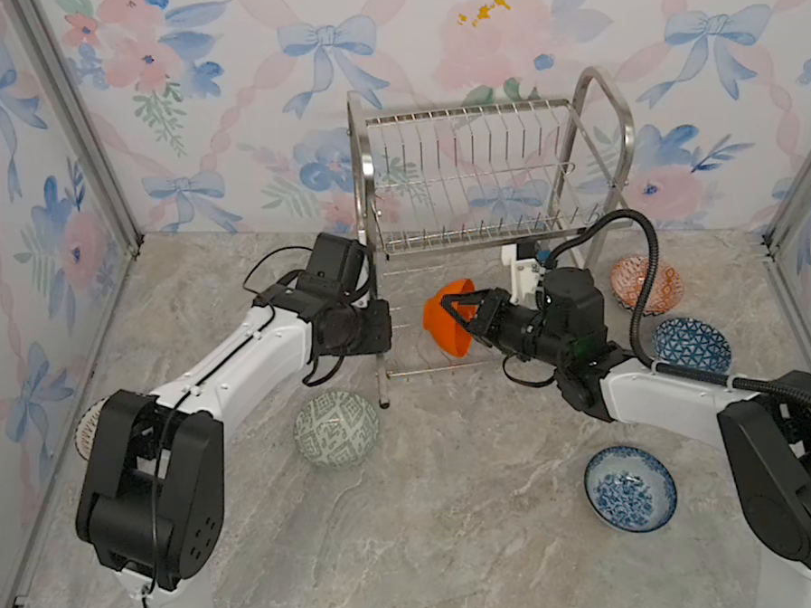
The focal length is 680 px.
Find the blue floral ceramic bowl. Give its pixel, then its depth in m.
(628, 489), 0.915 m
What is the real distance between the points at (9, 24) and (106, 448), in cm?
70.3
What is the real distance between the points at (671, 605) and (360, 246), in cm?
58.3
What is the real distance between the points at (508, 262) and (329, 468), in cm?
37.9
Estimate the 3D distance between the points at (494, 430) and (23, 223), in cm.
72.9
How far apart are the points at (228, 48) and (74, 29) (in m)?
0.211
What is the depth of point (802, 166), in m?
1.131
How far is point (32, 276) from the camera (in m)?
0.963
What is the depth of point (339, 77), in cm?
102.0
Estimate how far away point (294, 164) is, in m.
1.141
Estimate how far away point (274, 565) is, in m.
0.868
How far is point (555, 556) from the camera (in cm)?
87.6
